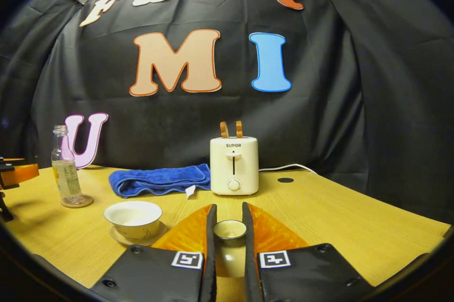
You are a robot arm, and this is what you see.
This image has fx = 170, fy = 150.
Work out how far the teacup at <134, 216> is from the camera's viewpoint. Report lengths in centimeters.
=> Roughly 23.2 cm from the viewpoint.
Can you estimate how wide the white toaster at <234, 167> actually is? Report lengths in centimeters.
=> It measures about 14.1 cm.
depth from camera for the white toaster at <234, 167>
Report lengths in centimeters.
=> The depth is 48.0 cm.
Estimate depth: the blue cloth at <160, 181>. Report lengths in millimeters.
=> That's 521 mm.
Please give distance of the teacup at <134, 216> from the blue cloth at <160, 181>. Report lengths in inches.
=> That's roughly 11.7 in.
